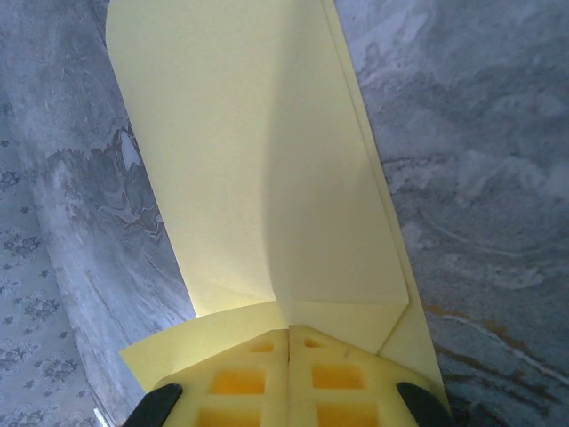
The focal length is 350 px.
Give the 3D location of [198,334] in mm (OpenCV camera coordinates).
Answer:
(-29, 40, 115)

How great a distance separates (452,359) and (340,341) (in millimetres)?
26

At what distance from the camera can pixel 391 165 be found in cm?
6.1

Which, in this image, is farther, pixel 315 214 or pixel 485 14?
pixel 315 214

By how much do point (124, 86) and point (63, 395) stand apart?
681 mm

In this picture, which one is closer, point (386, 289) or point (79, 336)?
point (386, 289)

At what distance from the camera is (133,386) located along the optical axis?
295 millimetres

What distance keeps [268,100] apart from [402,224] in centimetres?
4.1

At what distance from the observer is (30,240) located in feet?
1.927

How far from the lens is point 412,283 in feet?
0.208

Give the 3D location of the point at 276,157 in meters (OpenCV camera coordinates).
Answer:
(-0.002, -0.013, 0.082)

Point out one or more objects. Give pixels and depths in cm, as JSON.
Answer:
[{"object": "paper", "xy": [259, 161], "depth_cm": 8.7}]

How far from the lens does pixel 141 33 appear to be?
11.8 cm

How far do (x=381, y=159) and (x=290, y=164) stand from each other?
2.4 centimetres

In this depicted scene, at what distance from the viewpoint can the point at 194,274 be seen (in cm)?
13.5

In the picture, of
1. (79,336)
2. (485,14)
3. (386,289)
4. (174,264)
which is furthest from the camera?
(79,336)

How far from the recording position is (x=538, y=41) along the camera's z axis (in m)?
0.042

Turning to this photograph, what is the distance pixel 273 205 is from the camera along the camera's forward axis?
8.7 cm
